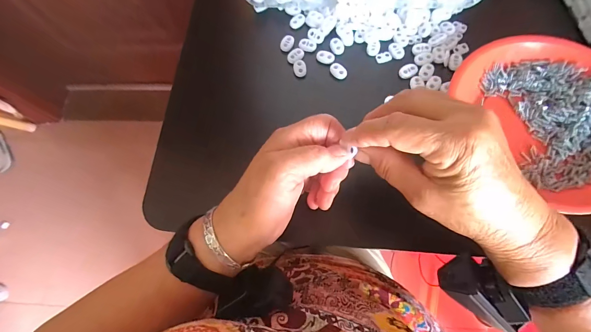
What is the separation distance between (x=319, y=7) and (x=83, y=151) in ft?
4.778

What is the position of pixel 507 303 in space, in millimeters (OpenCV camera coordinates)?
(149, 97, 207)

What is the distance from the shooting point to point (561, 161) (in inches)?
11.88

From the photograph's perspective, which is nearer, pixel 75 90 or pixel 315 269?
pixel 315 269

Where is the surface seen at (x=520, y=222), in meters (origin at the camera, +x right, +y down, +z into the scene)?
(0.139, 0.035, 0.181)

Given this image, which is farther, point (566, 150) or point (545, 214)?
point (566, 150)

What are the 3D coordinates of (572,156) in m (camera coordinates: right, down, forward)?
(0.285, -0.009, 0.302)

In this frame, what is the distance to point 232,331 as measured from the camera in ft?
0.634

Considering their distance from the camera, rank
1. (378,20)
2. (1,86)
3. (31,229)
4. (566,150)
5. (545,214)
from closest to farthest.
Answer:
1. (545,214)
2. (566,150)
3. (378,20)
4. (1,86)
5. (31,229)

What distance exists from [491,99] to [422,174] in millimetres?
210

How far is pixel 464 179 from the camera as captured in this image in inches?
6.74

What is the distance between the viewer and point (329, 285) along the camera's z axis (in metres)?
0.307

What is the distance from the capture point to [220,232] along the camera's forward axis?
0.212m

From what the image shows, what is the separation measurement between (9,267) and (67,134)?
58.9cm

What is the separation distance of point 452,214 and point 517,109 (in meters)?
0.222

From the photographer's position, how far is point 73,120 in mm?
1351

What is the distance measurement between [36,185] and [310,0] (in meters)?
1.505

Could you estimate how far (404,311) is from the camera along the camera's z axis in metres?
0.318

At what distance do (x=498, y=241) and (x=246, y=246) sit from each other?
0.554ft

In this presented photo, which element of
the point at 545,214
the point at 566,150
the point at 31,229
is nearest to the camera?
the point at 545,214

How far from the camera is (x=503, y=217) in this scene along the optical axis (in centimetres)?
18.0

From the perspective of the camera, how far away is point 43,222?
1.301 m

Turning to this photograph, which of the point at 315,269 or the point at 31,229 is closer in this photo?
the point at 315,269
